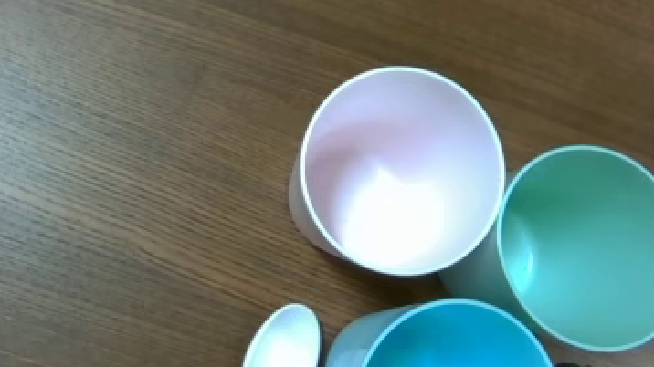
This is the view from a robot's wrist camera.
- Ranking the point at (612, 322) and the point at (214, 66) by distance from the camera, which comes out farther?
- The point at (214, 66)
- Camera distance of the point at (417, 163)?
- 27.0 cm
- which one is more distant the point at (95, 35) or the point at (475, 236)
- The point at (95, 35)
